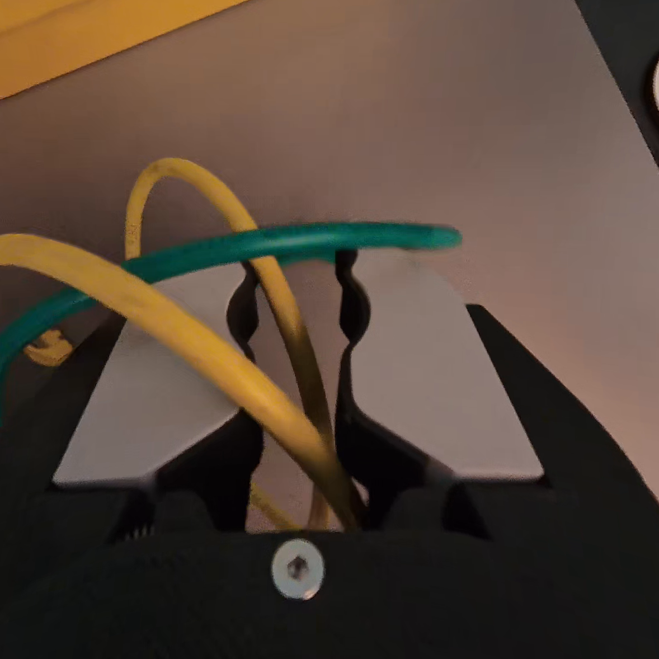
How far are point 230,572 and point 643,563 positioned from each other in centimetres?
4.9

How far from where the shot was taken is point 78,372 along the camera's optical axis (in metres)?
0.08

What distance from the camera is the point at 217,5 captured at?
0.646ft

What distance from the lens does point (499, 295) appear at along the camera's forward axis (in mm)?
236

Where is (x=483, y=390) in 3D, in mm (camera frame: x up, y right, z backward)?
(-9, 26, -81)

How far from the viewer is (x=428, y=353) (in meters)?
0.09

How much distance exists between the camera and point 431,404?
7.8 centimetres

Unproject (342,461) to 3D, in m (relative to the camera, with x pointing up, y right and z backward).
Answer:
(-0.022, 0.002, -0.086)

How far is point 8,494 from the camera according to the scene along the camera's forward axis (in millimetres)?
64

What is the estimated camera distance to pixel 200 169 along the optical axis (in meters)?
0.12

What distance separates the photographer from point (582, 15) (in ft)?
0.73

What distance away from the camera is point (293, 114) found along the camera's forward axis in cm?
21.6

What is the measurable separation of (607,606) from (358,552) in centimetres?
2.8

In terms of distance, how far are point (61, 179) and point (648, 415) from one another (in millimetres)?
321

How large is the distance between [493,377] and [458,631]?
0.04 m

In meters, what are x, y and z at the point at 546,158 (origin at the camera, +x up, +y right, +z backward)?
(0.092, 0.112, -0.229)
